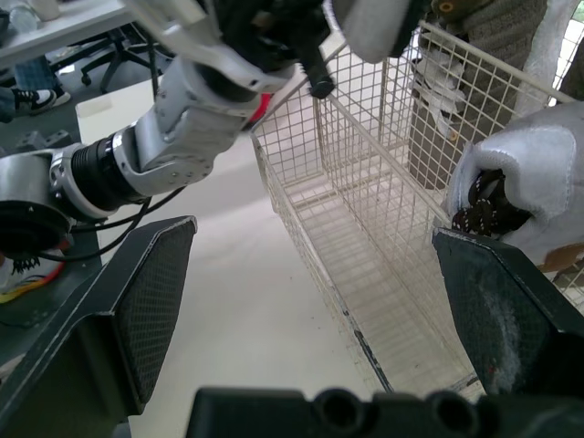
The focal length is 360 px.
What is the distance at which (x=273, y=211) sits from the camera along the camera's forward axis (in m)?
0.396

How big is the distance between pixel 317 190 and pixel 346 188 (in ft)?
0.107

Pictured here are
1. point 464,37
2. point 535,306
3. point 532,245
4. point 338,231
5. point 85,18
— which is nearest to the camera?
point 535,306

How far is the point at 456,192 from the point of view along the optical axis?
19.2cm

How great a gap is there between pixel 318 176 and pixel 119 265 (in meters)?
0.358

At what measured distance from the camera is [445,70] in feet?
0.853

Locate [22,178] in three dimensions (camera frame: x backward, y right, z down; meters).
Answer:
(-0.253, -0.194, -0.029)

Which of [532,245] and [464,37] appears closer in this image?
[532,245]

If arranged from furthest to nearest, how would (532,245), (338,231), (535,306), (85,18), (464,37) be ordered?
(85,18) → (338,231) → (464,37) → (532,245) → (535,306)

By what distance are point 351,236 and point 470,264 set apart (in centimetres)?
27.1

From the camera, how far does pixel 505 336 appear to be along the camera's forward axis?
0.069m

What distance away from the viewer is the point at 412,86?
0.330m

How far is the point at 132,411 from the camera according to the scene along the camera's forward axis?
0.067m

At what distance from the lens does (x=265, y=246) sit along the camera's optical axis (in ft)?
1.191

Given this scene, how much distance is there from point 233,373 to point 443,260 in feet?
0.774

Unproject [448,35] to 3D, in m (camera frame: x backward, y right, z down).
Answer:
(-0.245, 0.109, -0.128)

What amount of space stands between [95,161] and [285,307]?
0.191 m

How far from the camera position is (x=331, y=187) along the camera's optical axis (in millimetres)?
402

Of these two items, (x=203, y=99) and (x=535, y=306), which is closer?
(x=535, y=306)

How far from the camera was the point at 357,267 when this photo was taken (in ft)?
1.073

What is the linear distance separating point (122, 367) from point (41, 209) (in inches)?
9.77

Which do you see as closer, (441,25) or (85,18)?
(441,25)

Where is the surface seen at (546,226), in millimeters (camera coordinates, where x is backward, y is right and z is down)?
(-148, 107, 3)
